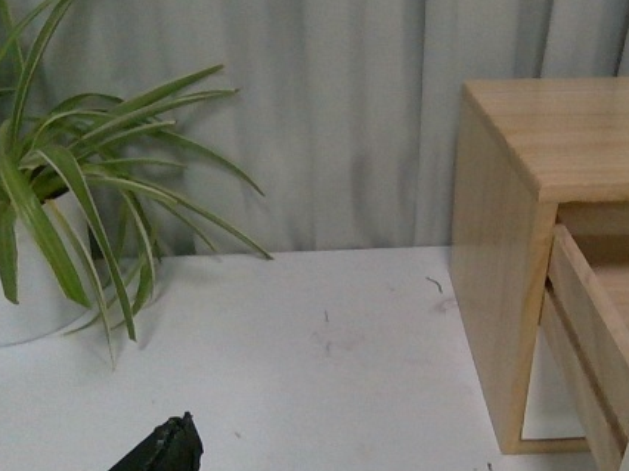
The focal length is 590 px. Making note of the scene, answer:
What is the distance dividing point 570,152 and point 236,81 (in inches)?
14.25

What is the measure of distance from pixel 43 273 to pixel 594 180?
46.9cm

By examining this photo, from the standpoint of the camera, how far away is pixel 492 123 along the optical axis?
1.384 feet

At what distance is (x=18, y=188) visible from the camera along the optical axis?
18.72 inches

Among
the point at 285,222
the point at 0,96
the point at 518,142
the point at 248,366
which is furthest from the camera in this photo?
the point at 285,222

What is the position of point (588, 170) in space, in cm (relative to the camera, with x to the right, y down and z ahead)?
(15.6, -3.7, 32.6)

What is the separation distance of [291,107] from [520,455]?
15.86 inches

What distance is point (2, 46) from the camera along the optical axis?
0.57m

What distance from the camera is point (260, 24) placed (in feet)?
1.93

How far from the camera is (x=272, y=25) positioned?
23.22 inches

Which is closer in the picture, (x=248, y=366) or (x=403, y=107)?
(x=248, y=366)

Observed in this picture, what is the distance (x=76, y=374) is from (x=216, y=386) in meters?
0.13

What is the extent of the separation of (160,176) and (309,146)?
16.4 centimetres

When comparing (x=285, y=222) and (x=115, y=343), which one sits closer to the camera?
(x=115, y=343)

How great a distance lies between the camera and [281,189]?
0.67 metres

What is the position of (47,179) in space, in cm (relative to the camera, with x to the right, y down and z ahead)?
(-23.0, -4.8, 53.5)

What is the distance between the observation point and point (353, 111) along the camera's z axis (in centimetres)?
62.2

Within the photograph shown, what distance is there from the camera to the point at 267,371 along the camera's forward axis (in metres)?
0.52

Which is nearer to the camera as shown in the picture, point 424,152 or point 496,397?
point 496,397

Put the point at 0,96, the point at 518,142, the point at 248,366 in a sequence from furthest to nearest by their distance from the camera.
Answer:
the point at 0,96
the point at 248,366
the point at 518,142

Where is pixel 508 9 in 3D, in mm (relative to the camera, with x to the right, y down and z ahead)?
(184, -213, 559)

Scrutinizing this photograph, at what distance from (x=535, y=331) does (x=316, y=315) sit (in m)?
0.27

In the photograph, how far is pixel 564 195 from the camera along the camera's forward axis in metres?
0.31
